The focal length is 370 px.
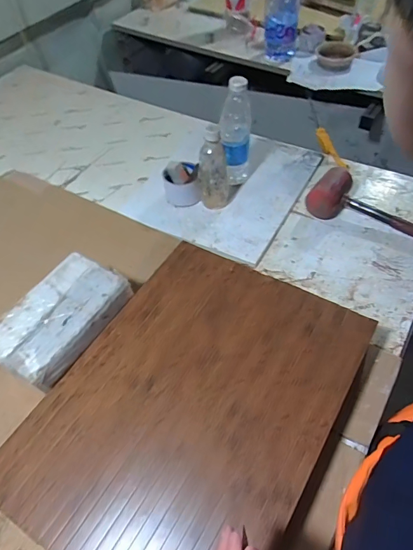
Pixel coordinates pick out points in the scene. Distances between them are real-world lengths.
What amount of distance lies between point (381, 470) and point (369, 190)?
0.610m

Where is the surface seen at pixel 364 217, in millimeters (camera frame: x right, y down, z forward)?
(329, -118, 764)

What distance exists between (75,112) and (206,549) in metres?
1.100

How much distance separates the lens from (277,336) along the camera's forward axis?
1.747 ft

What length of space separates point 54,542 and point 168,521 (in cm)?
12.8

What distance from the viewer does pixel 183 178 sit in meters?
0.823

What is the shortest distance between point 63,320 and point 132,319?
0.318 ft

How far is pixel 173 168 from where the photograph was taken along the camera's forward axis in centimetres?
81.9

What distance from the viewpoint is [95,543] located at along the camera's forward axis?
40.4 cm

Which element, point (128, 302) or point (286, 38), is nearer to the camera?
point (128, 302)

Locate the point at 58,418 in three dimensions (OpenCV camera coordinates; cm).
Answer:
(-19.7, 19.4, 50.1)

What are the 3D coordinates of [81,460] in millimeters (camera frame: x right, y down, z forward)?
(-156, 234, 462)

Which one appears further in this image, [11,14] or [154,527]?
[11,14]

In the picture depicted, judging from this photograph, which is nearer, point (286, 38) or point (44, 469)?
point (44, 469)

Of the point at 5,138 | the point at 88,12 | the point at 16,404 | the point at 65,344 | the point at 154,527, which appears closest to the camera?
the point at 154,527

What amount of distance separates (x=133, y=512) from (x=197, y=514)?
7.5 centimetres

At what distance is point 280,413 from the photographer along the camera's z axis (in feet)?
1.515

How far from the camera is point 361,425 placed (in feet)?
1.613

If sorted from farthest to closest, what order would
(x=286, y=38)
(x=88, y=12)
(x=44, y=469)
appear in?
(x=88, y=12) > (x=286, y=38) > (x=44, y=469)

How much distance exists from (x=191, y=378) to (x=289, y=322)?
6.52 inches

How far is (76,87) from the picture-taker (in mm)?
1200

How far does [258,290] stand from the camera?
0.583 m

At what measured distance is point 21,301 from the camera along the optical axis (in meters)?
0.579
